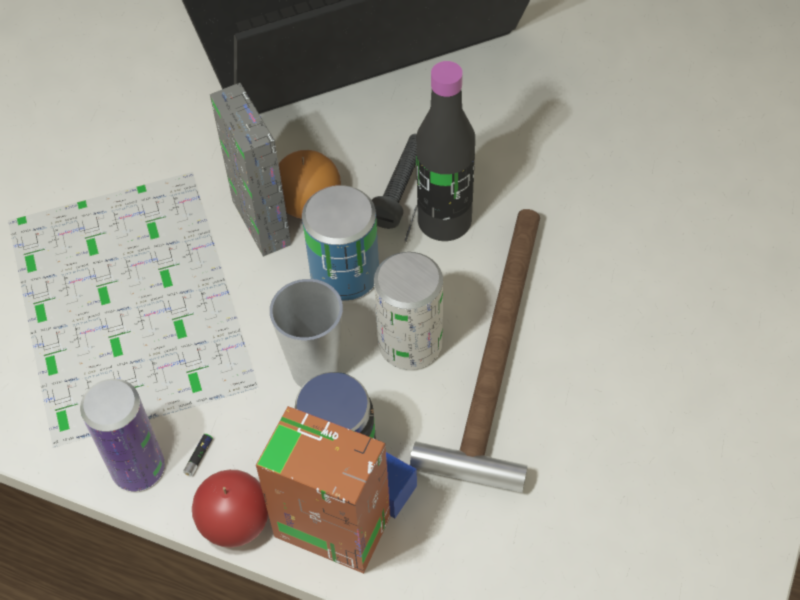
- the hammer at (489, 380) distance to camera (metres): 1.25
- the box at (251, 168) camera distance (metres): 1.24
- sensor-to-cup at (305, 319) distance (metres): 1.25
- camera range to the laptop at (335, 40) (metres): 1.35
